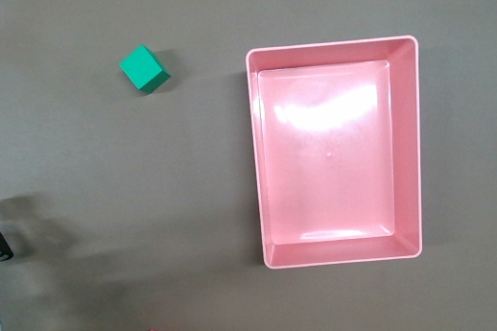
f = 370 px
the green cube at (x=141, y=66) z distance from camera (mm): 568
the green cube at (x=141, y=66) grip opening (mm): 51
